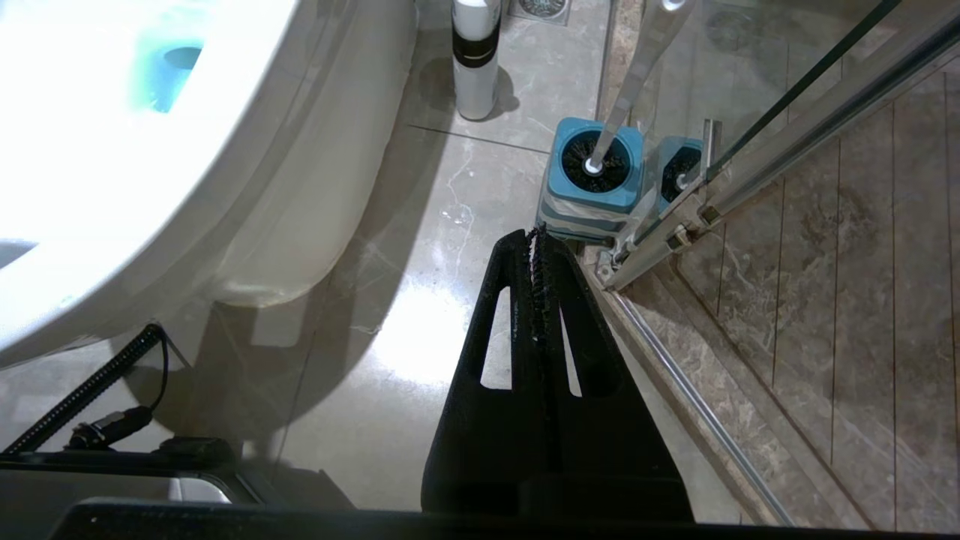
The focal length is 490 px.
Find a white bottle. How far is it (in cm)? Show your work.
Location: (475, 60)
Opposite edges: (453, 60), (497, 60)
Apparent size = 497 - 453 = 44 px
Real size ≈ 5.7 cm
Distance from the camera = focal length * real size / apparent size = 490 * 5.7 / 44 = 63.5 cm
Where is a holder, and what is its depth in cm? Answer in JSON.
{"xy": [597, 175], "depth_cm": 54.7}
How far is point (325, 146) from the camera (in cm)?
53.9
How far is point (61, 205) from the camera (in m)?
0.431
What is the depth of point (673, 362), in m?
0.620
